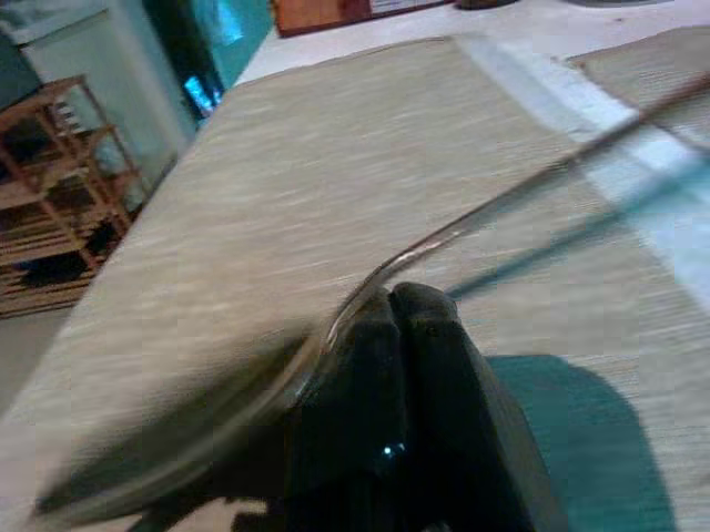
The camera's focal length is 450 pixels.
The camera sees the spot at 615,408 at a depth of 8.6 cm.
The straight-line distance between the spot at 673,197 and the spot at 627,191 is 1.2 cm.
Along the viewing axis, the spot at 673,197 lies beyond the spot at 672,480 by 5.5 cm.
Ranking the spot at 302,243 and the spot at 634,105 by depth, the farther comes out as the spot at 634,105.
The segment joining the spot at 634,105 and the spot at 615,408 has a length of 14.1 cm.
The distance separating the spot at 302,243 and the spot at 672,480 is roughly 11.4 cm.
